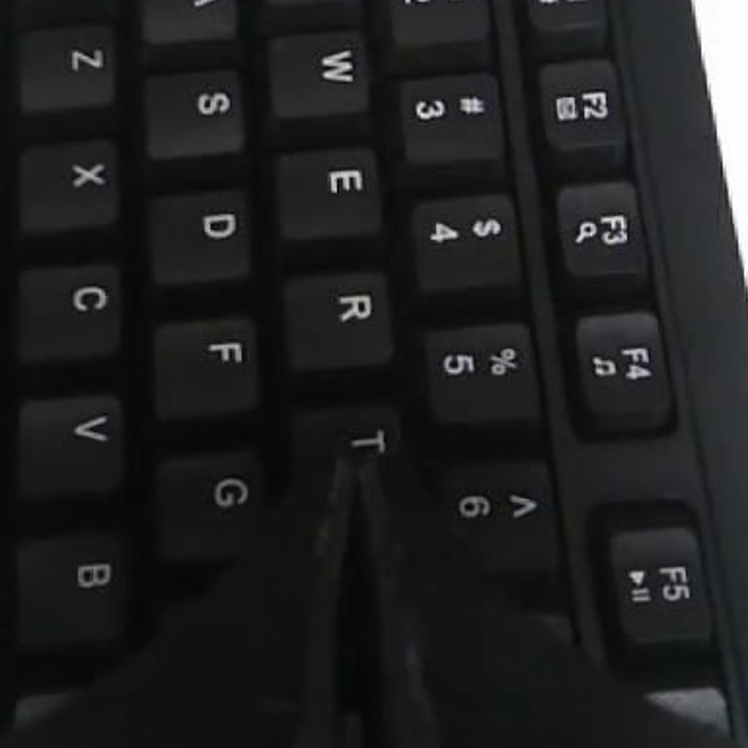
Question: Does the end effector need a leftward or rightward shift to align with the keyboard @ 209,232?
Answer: left

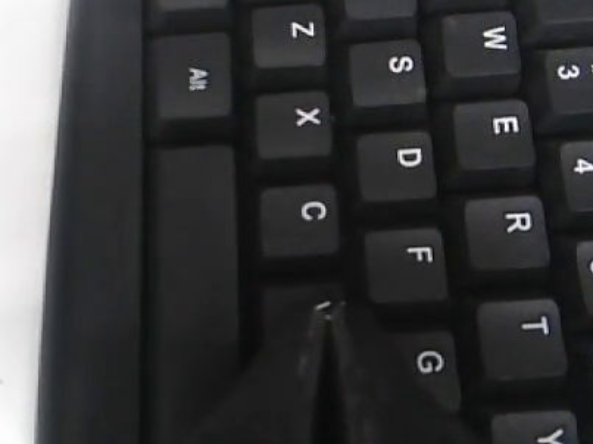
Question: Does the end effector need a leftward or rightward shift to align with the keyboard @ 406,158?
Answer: right

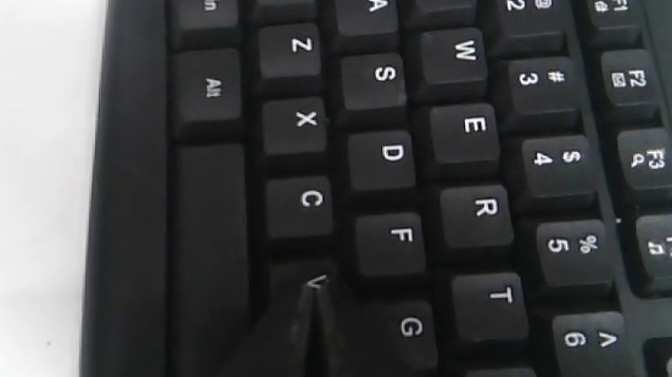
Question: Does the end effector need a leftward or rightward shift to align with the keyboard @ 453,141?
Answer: right

